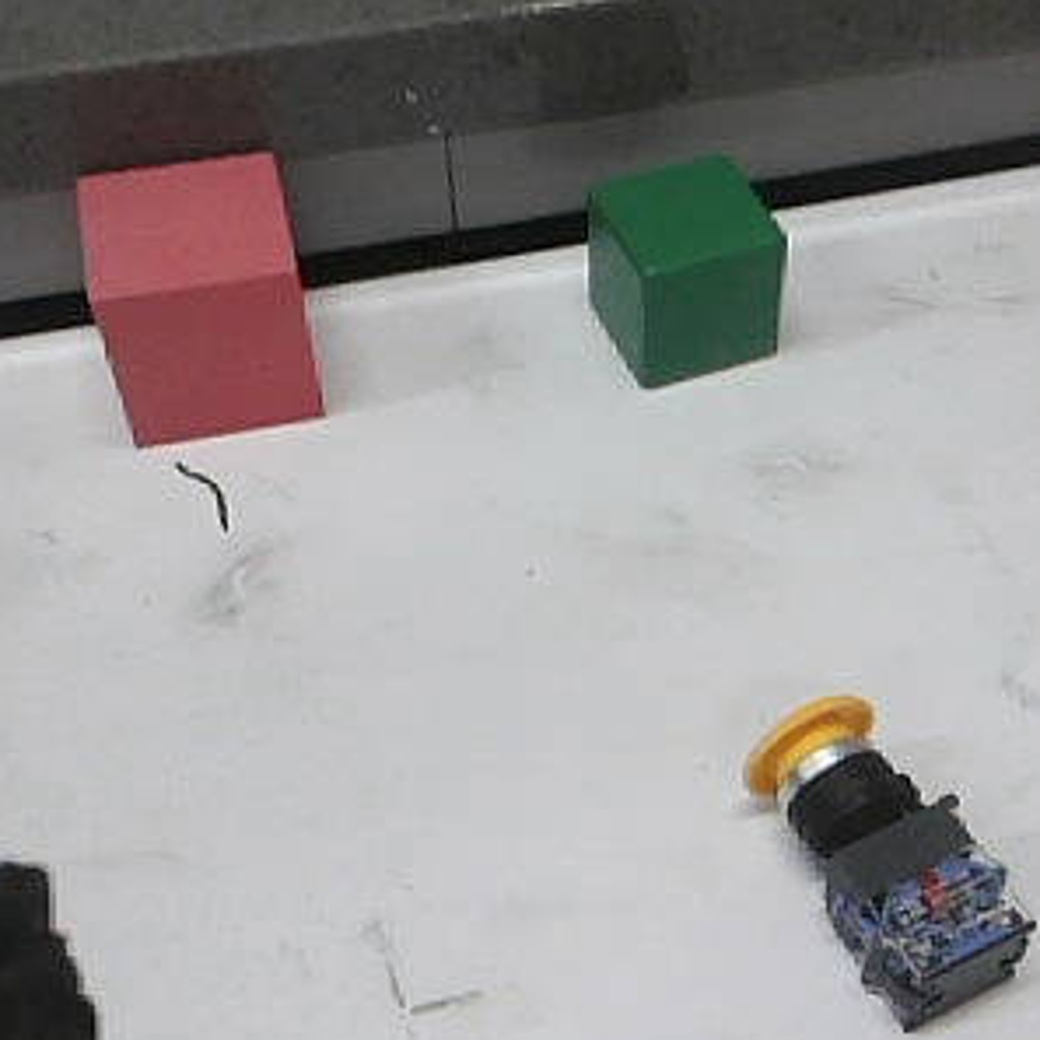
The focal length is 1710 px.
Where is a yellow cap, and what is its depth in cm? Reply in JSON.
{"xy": [821, 723], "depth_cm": 43.0}
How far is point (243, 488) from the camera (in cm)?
52.6
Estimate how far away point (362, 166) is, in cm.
56.6
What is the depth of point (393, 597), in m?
0.498
